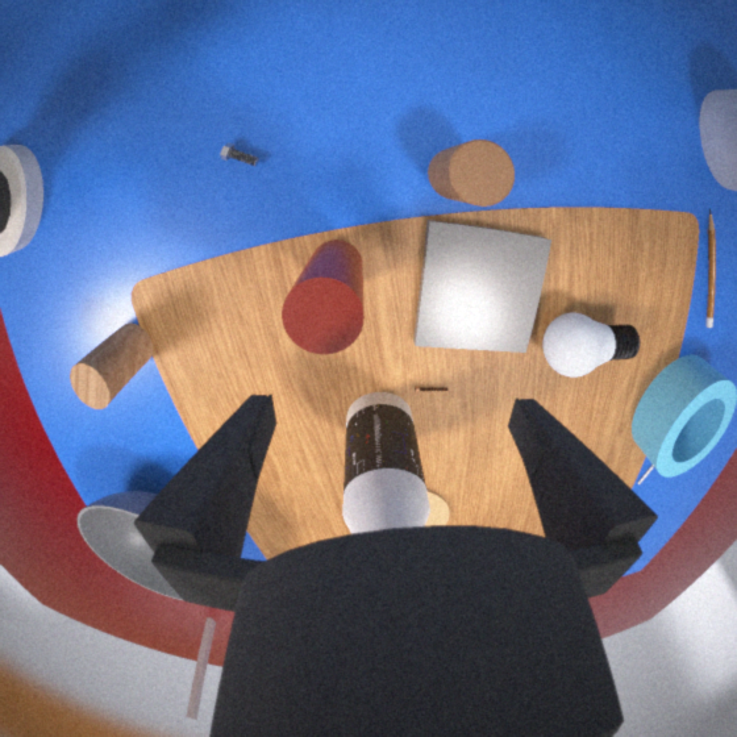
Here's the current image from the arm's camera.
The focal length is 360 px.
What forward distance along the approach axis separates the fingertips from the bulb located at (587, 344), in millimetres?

Still 74 mm.

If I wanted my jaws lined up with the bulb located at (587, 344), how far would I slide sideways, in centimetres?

For the bulb located at (587, 344): 12.5 cm to the right.

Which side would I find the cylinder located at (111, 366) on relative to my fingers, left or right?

I'd say left.

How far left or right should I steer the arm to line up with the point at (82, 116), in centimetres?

That's 20.7 cm to the left.

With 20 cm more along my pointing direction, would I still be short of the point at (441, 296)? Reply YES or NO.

NO

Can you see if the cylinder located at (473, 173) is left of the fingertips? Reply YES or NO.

NO

